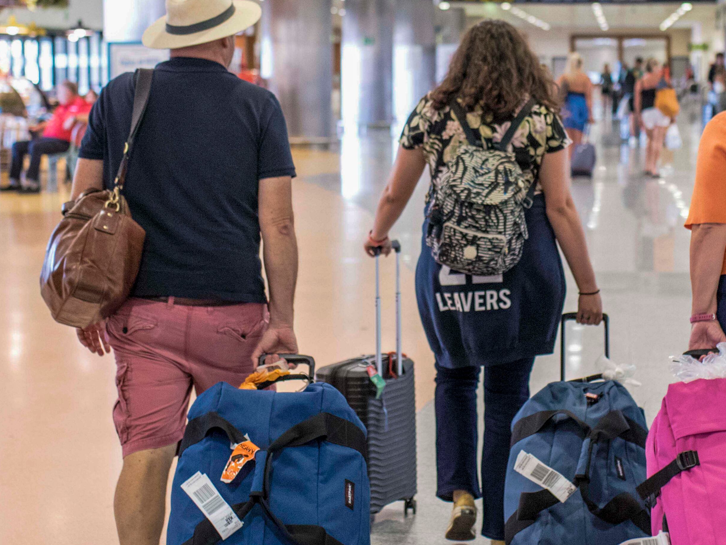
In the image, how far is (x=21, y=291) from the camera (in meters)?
9.10

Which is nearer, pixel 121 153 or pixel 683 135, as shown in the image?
pixel 121 153

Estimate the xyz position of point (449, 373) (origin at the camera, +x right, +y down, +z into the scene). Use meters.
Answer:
(0.24, 0.27, 3.85)

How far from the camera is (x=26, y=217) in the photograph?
14.3 meters

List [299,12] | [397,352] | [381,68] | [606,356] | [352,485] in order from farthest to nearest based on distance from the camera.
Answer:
[381,68] → [299,12] → [397,352] → [606,356] → [352,485]

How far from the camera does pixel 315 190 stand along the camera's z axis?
17095mm

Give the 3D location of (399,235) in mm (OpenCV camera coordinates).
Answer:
(307, -315, 12146)

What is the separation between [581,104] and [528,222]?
13304mm

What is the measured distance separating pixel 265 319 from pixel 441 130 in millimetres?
775

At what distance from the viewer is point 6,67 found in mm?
27128

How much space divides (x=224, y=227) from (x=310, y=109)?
25090 mm

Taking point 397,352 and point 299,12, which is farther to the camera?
point 299,12

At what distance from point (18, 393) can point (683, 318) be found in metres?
3.68

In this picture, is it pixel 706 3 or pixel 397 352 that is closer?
pixel 397 352

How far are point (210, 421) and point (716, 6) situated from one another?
51.1 m

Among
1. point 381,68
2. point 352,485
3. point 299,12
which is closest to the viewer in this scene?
point 352,485

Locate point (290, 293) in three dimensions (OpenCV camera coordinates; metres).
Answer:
(-0.16, 0.05, 3.09)

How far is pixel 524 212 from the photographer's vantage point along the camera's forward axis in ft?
11.8

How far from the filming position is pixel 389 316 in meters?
7.82

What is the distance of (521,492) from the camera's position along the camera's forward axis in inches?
128

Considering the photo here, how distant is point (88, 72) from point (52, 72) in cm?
121

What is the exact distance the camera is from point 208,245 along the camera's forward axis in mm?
3040

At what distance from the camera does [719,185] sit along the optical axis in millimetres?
3190
